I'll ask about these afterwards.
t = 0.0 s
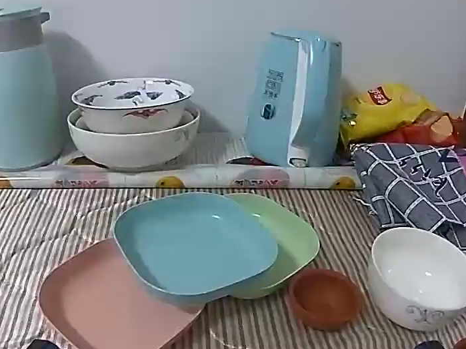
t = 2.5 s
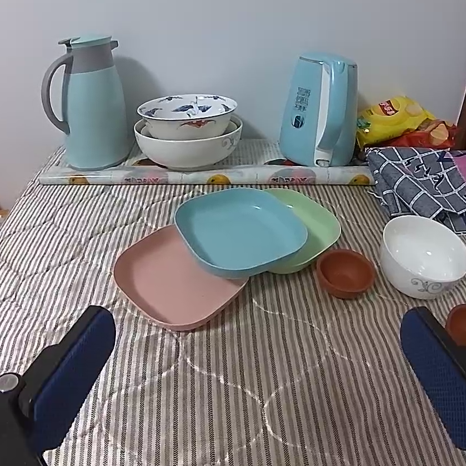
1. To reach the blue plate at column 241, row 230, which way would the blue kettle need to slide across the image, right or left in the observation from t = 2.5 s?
left
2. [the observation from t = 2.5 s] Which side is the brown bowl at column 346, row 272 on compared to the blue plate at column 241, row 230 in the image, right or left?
right
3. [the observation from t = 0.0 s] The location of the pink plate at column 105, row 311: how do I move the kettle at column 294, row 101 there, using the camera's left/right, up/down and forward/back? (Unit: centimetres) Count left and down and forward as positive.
[20, 25, -17]
